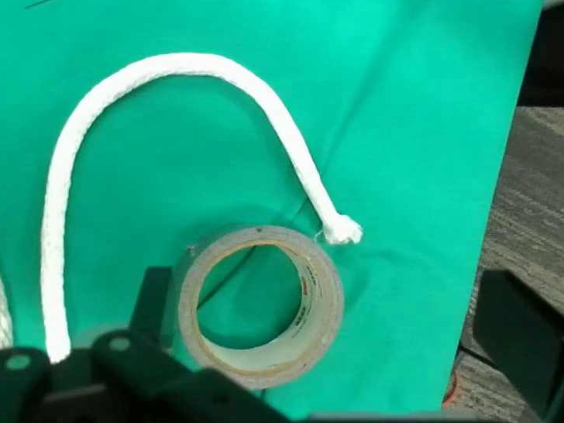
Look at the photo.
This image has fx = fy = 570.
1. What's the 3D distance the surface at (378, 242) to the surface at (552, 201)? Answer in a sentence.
That's roughly 109.4 cm.
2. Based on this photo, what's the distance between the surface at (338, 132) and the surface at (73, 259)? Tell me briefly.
Somewhere around 19.1 cm.
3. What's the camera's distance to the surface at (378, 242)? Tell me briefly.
39.8 cm, roughly.
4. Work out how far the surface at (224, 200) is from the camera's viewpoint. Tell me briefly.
Estimated at 36.6 cm.
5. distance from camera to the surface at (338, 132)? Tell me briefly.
Approximately 38.4 cm.
